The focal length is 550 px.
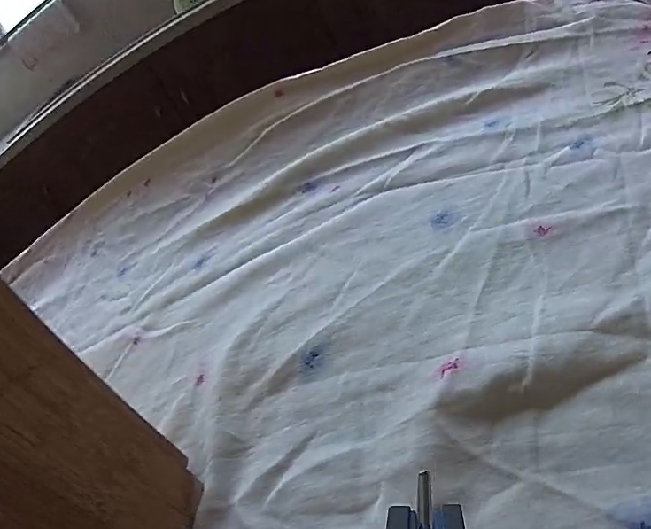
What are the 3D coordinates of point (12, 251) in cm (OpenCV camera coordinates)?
(-84.5, -7.9, 130.4)

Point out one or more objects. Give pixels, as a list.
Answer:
- thin metal rod (425,490)

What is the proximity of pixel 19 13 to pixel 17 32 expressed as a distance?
25.5 centimetres

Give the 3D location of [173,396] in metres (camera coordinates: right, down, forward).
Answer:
(-0.070, 0.057, 0.236)

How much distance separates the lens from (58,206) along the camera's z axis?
4.073 feet

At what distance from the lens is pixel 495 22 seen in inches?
13.58

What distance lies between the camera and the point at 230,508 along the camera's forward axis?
0.178 meters

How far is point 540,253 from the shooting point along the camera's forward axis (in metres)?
0.195

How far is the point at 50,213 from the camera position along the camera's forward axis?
1.252 meters

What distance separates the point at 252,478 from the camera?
18.3 cm

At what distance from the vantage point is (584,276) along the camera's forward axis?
0.177 meters

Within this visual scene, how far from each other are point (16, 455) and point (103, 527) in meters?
0.038

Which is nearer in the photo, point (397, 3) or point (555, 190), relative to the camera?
point (555, 190)

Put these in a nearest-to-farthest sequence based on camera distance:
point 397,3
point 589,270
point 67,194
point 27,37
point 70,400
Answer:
point 70,400
point 589,270
point 397,3
point 67,194
point 27,37

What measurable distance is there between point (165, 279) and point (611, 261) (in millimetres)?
240

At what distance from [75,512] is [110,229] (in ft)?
0.972

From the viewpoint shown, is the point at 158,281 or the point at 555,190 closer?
the point at 555,190

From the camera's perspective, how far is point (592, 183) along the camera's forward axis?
210 millimetres
